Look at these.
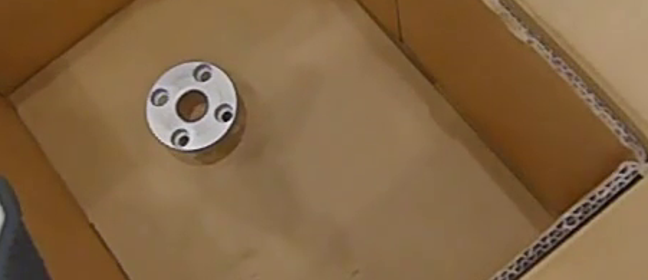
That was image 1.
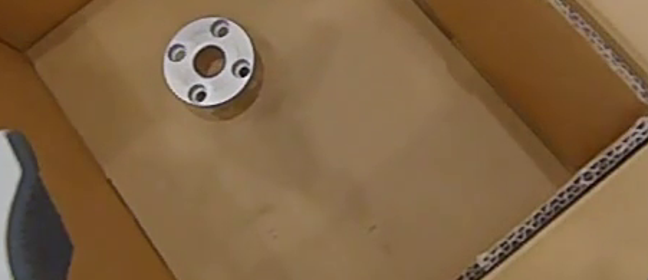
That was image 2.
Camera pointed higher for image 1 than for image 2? yes
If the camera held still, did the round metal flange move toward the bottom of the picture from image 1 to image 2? no
